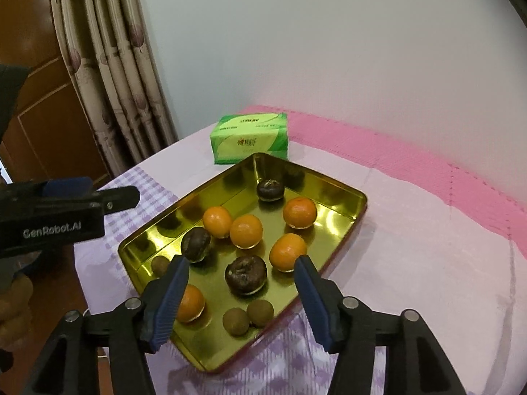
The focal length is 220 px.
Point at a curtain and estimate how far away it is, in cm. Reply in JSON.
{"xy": [115, 83], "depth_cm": 85.1}
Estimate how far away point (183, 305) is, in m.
0.179
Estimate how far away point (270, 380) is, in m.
0.141
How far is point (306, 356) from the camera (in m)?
0.151
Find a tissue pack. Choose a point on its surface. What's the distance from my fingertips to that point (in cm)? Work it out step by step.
Where the fingertips would meet: at (242, 263), depth ≈ 12.9 cm
Tissue pack: at (251, 139), depth ≈ 35.6 cm
Forward = object depth − fingertip depth = 35.6 − 12.9 = 22.7 cm
Right of the fingertips ≈ 1.7 cm
Down from the fingertips ≈ -14.0 cm
Straight-line distance = √(forward² + right² + down²) = √(22.7² + 1.7² + (-14.0)²) = 26.7 cm
